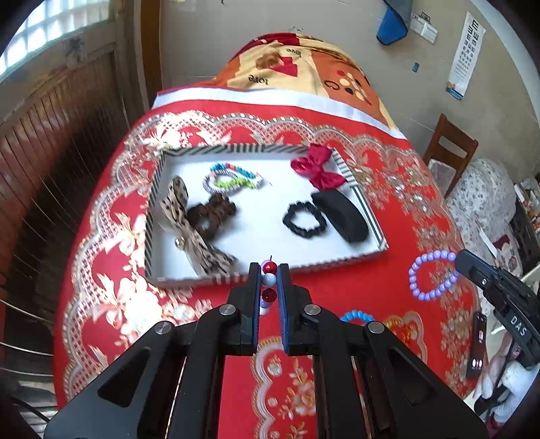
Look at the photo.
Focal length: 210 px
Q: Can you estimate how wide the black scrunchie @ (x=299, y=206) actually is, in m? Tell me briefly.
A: Close to 0.064 metres.
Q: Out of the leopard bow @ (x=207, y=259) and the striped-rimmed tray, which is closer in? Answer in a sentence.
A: The leopard bow sits closer.
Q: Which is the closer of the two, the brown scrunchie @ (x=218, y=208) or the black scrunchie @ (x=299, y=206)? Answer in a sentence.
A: I'd say the brown scrunchie.
